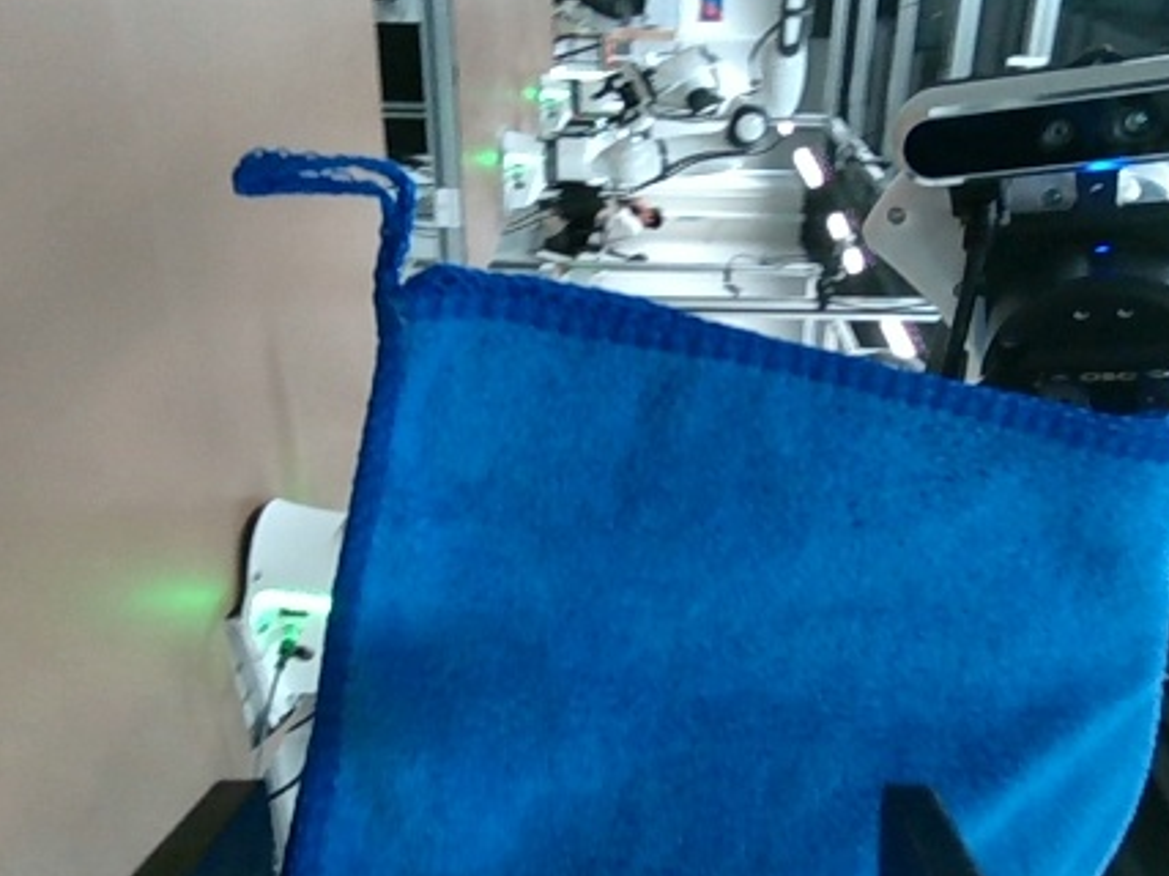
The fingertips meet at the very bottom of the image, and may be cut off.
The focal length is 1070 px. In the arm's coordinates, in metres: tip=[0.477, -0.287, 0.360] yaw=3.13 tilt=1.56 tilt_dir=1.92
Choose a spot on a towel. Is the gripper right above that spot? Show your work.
Towel: pixel (685, 581)
Where the gripper would land: (577, 851)
Offset right in the picture ≈ 0.040 m
Offset up in the picture ≈ 0.015 m
Picture right, in the arm's axes = (cos(yaw), sin(yaw)) = (cos(3.13), sin(3.13)) = (-1.000, 0.012)
Picture up, in the arm's axes = (-sin(yaw), cos(yaw)) = (-0.012, -1.000)
Move = offset right × picture right + offset up × picture up = 0.040 × (-1.000, 0.012) + 0.015 × (-0.012, -1.000) = (-0.040, -0.015) m
New position = tip + move = (0.477, -0.287) + (-0.040, -0.015) = (0.437, -0.302) m
Length of the move = √((-0.040)² + (-0.015)²) = 0.043 m
Lined up (within 0.02 m)? 0.043 ≥ 0.02, so no
